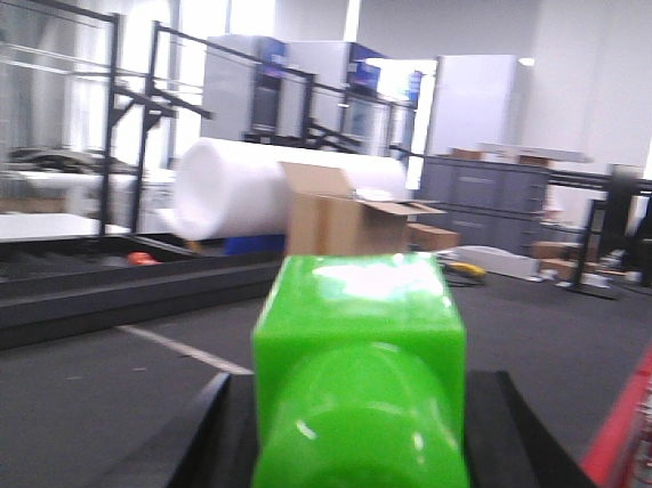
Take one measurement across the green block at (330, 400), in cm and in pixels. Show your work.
Real size ~ 3.6 cm
Edges: (257, 400), (464, 400)
Apparent size = 464 - 257 = 207 px
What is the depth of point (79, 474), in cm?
65.9
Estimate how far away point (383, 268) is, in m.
0.12
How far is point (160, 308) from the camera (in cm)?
111.1
